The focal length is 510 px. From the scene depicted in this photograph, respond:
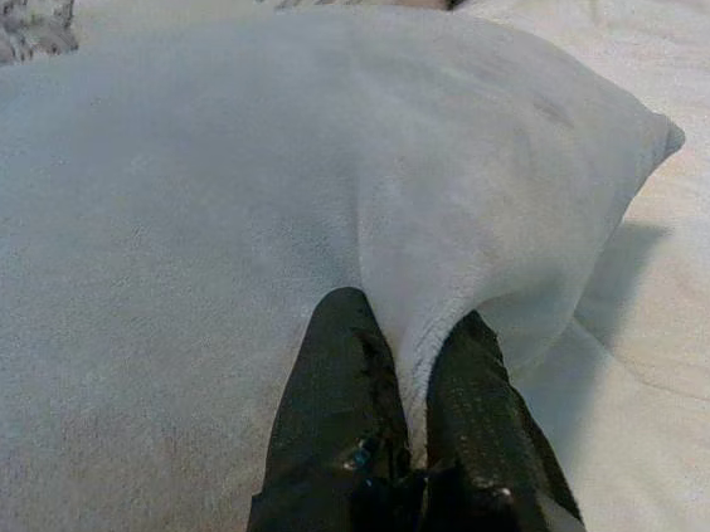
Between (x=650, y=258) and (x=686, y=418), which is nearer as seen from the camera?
(x=686, y=418)

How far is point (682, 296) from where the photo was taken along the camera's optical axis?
291mm

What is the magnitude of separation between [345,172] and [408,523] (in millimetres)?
74

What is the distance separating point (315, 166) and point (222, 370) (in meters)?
0.051

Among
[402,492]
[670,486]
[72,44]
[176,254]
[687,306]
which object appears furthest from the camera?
[72,44]

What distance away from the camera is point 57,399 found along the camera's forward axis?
86 mm

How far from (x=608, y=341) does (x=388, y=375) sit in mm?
250

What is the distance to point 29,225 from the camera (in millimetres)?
111

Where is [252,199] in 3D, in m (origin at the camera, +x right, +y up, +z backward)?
(-0.023, 0.015, -0.115)

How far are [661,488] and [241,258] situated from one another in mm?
207

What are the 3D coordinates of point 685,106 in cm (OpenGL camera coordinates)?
(28.6, 13.8, -44.5)

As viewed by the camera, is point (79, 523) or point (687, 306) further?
point (687, 306)

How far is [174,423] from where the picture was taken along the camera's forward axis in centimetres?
8.5

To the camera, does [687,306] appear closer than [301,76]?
No

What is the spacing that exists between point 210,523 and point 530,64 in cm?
17.9

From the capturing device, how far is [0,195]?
117mm

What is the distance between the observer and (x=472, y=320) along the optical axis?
7.5 centimetres

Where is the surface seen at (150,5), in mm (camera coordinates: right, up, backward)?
(-171, 218, -428)

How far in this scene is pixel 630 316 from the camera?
0.290 m

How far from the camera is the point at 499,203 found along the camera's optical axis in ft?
0.336

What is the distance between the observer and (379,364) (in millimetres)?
70

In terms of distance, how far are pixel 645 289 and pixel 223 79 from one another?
270 mm

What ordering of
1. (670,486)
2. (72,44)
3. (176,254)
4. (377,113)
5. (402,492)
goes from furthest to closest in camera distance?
(72,44) > (670,486) > (377,113) > (176,254) > (402,492)
